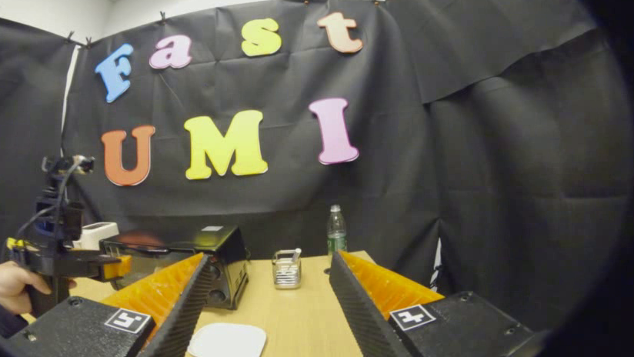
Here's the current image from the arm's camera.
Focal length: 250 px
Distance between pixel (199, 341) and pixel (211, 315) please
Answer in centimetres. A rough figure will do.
12 centimetres
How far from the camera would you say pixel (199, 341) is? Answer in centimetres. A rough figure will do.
36 centimetres
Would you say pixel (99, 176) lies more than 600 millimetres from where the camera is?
yes
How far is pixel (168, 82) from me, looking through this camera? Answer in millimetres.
961 millimetres
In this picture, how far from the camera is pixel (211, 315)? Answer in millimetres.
480 millimetres
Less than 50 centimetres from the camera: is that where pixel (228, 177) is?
no
